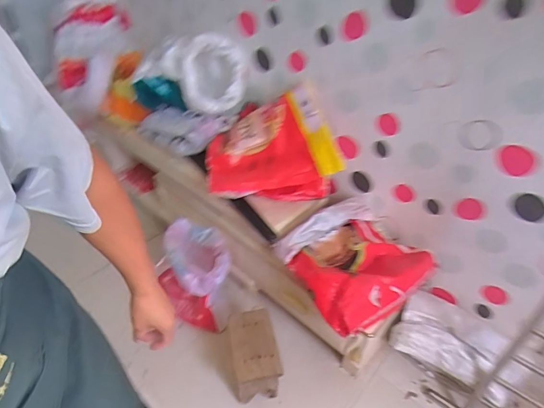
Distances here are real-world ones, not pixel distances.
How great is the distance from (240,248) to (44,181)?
118.1 cm

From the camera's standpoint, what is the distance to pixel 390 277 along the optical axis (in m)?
1.148

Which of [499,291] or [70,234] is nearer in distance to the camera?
[499,291]

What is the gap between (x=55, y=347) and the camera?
50.2 centimetres

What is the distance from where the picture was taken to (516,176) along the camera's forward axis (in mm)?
1070

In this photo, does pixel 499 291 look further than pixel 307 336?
No

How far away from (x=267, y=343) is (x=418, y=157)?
793 millimetres

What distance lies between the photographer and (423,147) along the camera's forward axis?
1.213 meters

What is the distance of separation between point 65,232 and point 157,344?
1055 mm

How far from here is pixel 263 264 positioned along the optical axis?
140.4cm

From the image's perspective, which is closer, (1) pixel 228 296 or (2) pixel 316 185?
(2) pixel 316 185

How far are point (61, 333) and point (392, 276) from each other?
0.923 m

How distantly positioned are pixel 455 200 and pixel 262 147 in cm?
68.9

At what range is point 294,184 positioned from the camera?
125.9 cm

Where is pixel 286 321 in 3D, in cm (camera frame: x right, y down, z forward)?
(5.8, 45.4, 144.5)

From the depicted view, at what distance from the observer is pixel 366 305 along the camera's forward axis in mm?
1108

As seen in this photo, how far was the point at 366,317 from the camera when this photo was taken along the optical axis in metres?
1.104

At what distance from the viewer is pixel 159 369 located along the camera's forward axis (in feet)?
4.249

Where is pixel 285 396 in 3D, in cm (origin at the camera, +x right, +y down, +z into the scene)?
(4.6, 66.1, 128.9)

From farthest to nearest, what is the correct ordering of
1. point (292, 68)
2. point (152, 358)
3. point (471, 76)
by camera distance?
point (292, 68), point (152, 358), point (471, 76)

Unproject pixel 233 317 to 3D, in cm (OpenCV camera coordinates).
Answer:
(-13.5, 39.4, 129.6)

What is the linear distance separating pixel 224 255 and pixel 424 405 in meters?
0.870

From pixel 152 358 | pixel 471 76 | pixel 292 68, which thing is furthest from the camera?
pixel 292 68
